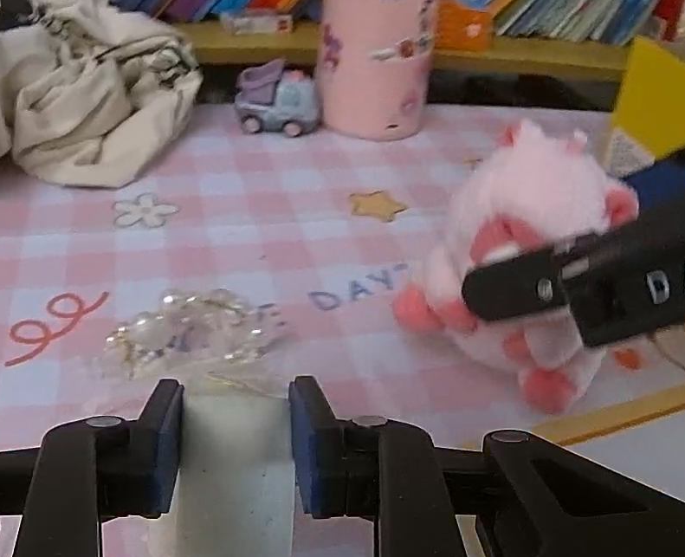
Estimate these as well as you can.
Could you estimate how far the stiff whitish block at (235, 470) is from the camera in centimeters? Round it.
13 centimetres
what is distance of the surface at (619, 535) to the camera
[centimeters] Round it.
7 centimetres
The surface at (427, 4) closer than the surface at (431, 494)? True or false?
False
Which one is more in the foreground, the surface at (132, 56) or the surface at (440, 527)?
The surface at (440, 527)
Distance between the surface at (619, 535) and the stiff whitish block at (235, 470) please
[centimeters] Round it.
8 centimetres
